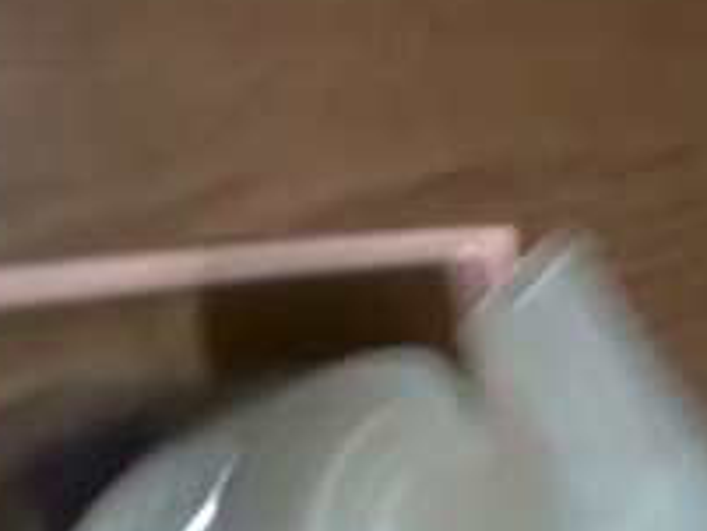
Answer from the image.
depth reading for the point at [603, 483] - 0.103 m
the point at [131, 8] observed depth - 0.268 m
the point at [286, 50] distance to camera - 0.294 m
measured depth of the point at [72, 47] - 0.258 m
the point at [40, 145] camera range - 0.251 m
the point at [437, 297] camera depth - 0.191 m
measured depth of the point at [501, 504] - 0.116 m
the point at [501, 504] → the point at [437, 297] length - 0.077 m
